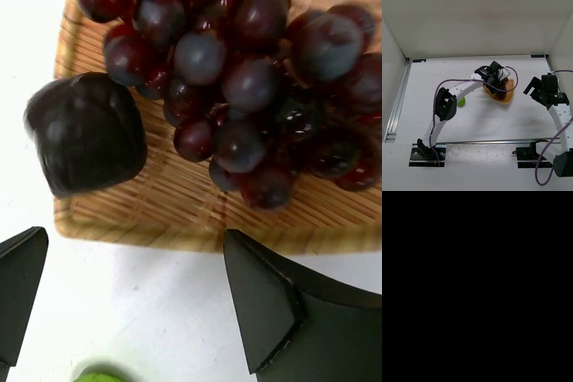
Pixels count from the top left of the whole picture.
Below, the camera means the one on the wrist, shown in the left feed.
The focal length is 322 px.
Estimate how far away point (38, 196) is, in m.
0.235
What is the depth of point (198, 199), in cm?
18.4
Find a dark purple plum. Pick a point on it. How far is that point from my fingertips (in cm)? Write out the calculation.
Where the fingertips would meet: pixel (133, 235), depth: about 14.9 cm
Dark purple plum: pixel (87, 133), depth: about 13.4 cm
Ahead = object depth - fingertip depth = 13.4 - 14.9 = -1.5 cm
Right of the fingertips: about -1.9 cm
Down from the fingertips: about -4.4 cm
Straight-line distance = sqrt(ahead^2 + right^2 + down^2) = sqrt((-1.5)^2 + (-1.9)^2 + (-4.4)^2) = 5.0 cm
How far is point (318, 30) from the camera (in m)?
0.098
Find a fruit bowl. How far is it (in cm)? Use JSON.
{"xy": [136, 233], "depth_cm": 18.9}
